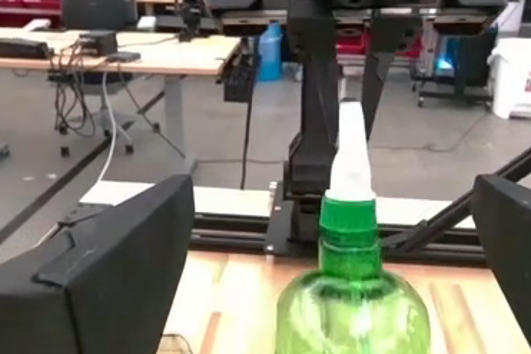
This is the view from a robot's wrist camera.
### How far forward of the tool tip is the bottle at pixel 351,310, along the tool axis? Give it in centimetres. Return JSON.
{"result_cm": 9}

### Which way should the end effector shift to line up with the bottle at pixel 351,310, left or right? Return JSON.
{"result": "right"}

